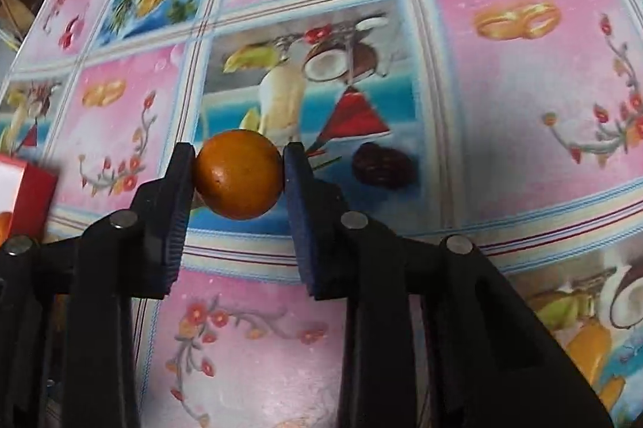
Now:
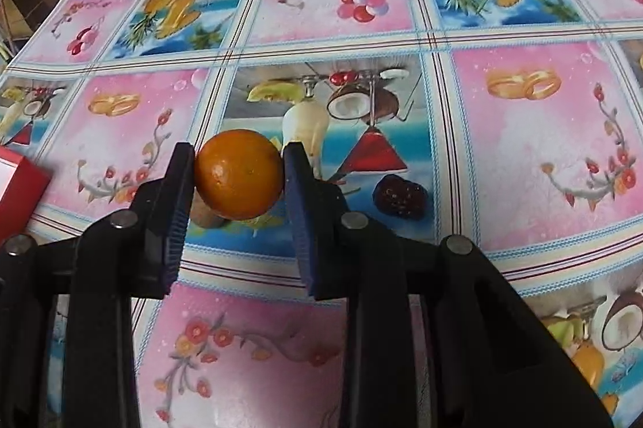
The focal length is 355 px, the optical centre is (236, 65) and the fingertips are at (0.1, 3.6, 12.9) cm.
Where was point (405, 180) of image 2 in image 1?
[389, 144]
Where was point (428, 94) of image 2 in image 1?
[410, 43]
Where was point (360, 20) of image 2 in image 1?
out of view
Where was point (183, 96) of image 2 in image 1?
[164, 75]
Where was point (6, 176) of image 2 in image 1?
[16, 183]
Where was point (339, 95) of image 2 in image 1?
[315, 54]
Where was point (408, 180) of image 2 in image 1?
[392, 143]
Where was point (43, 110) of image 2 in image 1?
[44, 110]
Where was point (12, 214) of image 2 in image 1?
[27, 219]
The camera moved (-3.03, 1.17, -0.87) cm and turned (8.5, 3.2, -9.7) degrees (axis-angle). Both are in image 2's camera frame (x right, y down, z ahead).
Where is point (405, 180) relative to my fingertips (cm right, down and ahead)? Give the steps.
In image 1: (389, 144)
Lens distortion: too large to triangulate
Depth by eye ≈ 13.9 cm
Right of the camera ≈ 7.5 cm
Down from the camera ≈ 5.1 cm
From the fingertips = (right, down, depth) − fingertips = (7.5, 5.1, 13.9) − (0.1, 3.6, 12.9) = (7.4, 1.5, 1.0) cm
Between the fingers? no
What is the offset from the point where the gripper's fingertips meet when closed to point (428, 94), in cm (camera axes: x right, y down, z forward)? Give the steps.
In image 1: (410, 43)
Lens distortion: too large to triangulate
Depth by eye ≈ 18.2 cm
Right of the camera ≈ 11.1 cm
Down from the camera ≈ 1.7 cm
From the fingertips = (right, down, depth) − fingertips = (11.1, 1.7, 18.2) − (0.1, 3.6, 12.9) = (11.0, -1.9, 5.3) cm
Between the fingers? no
